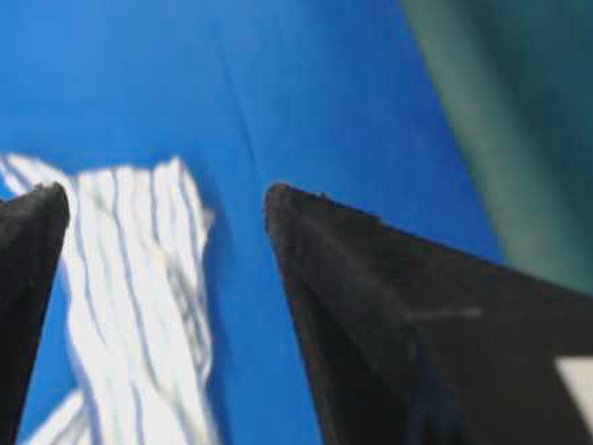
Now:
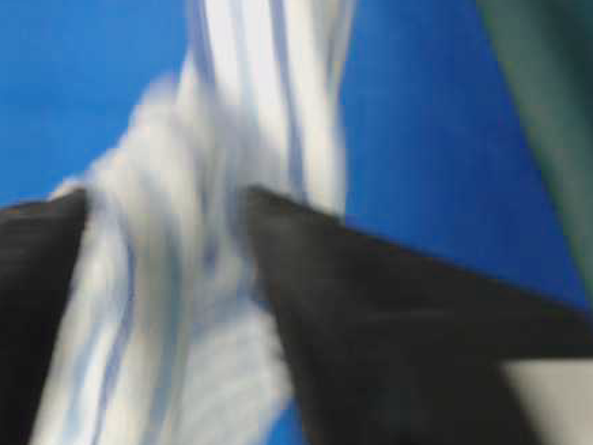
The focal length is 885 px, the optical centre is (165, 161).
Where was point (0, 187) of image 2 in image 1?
out of view
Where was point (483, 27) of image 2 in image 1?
[405, 19]
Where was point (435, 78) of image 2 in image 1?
[360, 69]
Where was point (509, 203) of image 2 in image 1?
[435, 190]
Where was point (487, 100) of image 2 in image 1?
[411, 89]
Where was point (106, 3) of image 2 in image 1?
[29, 4]
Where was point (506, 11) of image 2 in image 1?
[426, 2]
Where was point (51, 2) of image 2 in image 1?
out of view
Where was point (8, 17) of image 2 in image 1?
out of view
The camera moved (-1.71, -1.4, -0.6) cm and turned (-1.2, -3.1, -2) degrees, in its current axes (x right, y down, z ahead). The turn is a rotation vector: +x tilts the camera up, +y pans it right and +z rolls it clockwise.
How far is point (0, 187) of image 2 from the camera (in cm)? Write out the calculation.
In image 1: out of view, so can't triangulate
Estimated depth: about 57.3 cm
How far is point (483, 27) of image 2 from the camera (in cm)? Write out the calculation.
In image 1: (405, 19)
Lens distortion: small
With the camera's turn undone = (405, 19) rotated by (1.2, 3.1, 2) degrees = (463, 7)
Shift in x = 463 - 483 = -20 px
Pixels from centre = 463 - 165 = 298 px
Depth = (focal length * move right - pixels from centre * move ahead) / shift = (885 * (-1.71) - 298 * (-0.6)) / (-20) = (-1513.35 - (-178.8)) / (-20) = -1334.55 / (-20) = 66.7 cm
